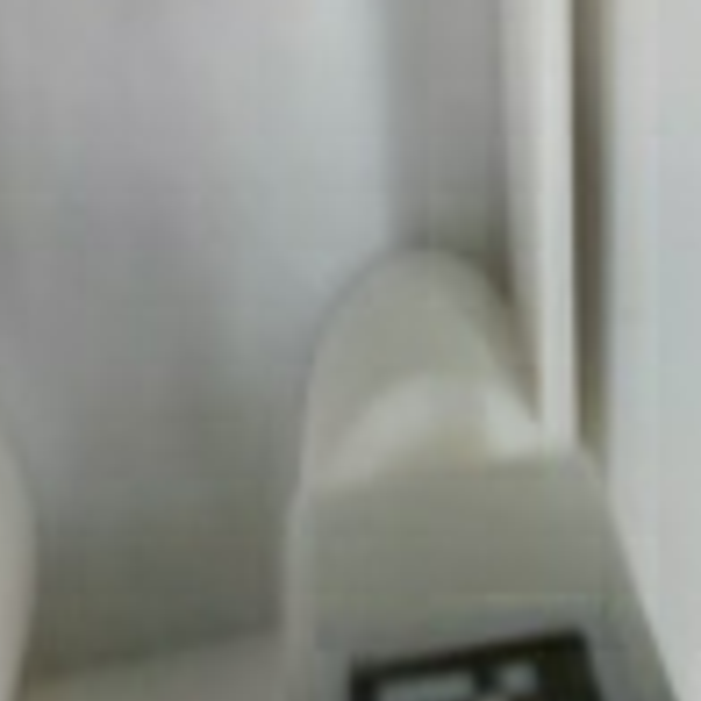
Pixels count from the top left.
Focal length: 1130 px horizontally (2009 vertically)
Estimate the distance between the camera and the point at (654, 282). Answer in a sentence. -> Relative to the camera, the point at (654, 282) sits at a depth of 4.9in.
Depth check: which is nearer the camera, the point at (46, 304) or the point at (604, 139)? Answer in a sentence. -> Of the point at (46, 304) and the point at (604, 139), the lower depth value goes to the point at (604, 139).
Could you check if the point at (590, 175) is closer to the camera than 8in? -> yes
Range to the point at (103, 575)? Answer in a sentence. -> The point at (103, 575) has a depth from the camera of 6.3in.
